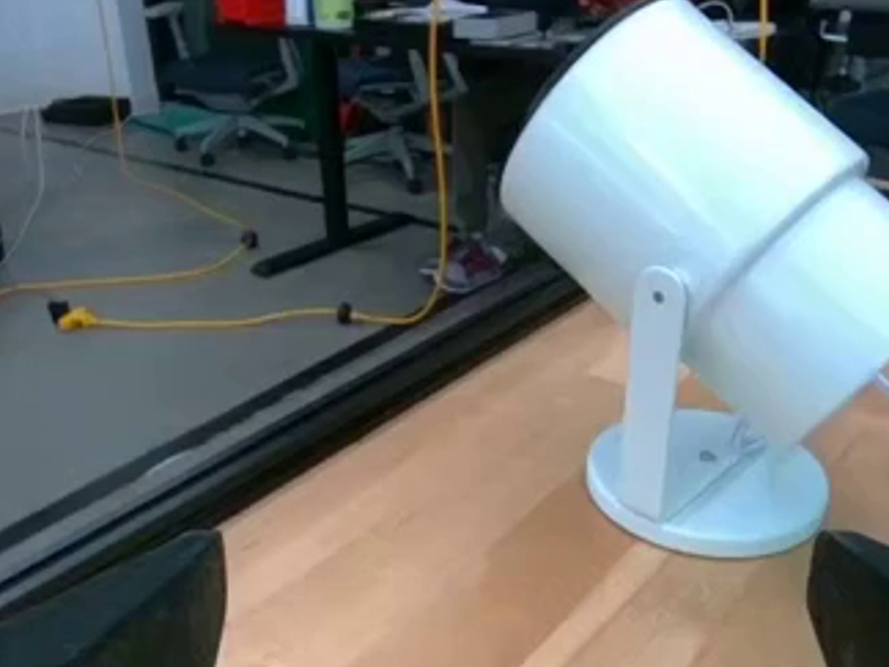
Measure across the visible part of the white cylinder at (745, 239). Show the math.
True span ≈ 14.8 cm
Edges: (557, 78), (886, 360)
Apparent span = √((886 − 557)² + (360 − 78)²) = 433 px
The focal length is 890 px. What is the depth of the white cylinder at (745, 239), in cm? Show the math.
Depth = focal length × true span ÷ apparent span = 890 × 14.8 ÷ 433 = 30.4 cm
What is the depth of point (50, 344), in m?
2.125
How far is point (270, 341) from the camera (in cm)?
214.6
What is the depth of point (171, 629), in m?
0.090
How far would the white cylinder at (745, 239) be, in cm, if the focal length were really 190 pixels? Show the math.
Depth = focal length × true span ÷ apparent span = 190 × 14.8 ÷ 433 = 6.5 cm
